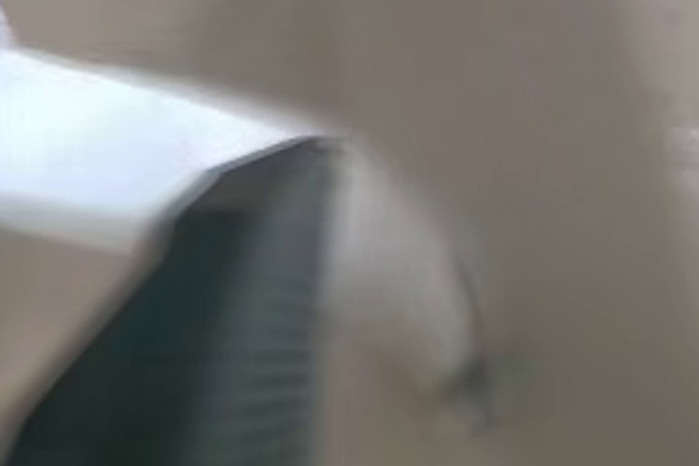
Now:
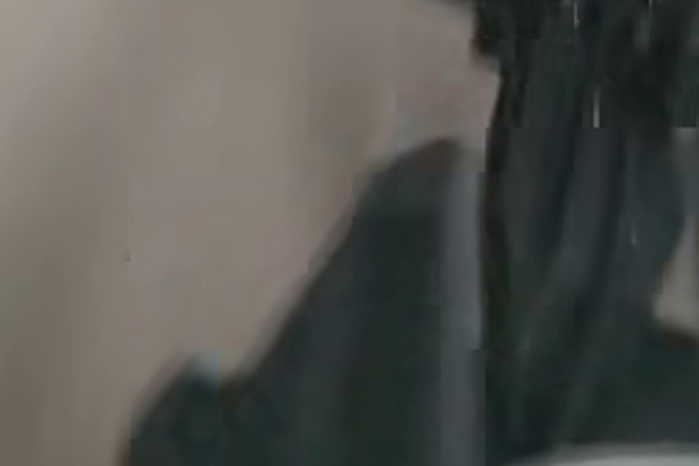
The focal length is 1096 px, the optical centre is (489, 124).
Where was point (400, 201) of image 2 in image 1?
on the gripper
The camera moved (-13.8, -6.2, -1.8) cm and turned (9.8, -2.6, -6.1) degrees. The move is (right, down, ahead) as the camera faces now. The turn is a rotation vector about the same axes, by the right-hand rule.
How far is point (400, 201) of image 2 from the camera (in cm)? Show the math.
In image 1: it moves with the camera, so can't triangulate
Depth ≈ 8.5 cm
